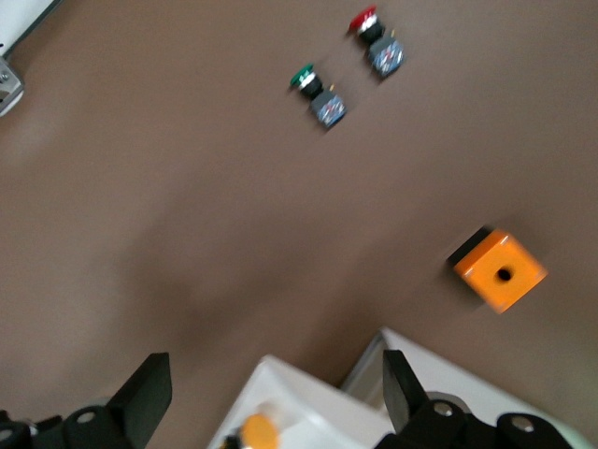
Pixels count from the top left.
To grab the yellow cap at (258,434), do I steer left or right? left
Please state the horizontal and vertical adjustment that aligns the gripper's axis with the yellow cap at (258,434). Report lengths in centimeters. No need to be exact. 2 to the left and 13 down
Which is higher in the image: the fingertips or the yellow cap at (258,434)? the fingertips
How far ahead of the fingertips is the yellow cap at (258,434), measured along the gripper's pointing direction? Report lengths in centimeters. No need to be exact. 12
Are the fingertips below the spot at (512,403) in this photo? no
